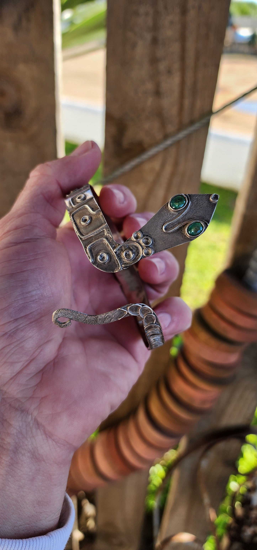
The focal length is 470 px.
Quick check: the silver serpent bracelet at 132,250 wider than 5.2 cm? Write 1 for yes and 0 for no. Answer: 1
